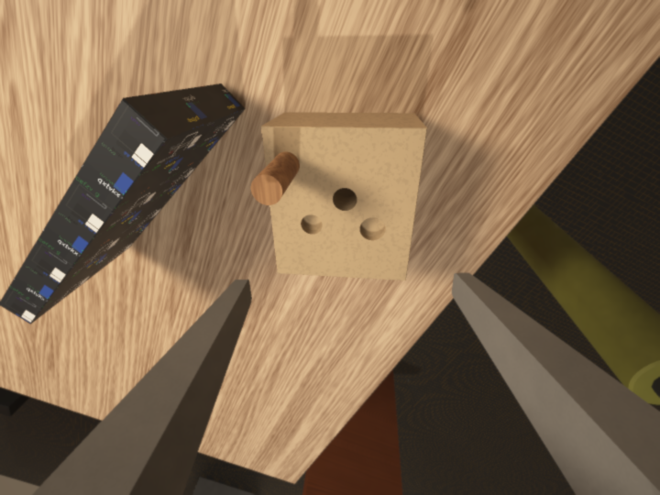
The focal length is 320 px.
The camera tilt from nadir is 31 deg.
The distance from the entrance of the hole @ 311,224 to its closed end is 0.8 cm.
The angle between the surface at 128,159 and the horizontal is 0 deg.
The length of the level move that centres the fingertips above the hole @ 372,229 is 2.3 cm.
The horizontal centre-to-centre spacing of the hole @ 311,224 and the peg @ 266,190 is 5.3 cm.
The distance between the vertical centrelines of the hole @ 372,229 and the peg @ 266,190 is 8.5 cm.
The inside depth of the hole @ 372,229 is 0.7 cm.
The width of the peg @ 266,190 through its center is 2.0 cm.
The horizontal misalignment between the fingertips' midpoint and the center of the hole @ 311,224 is 4.2 cm.
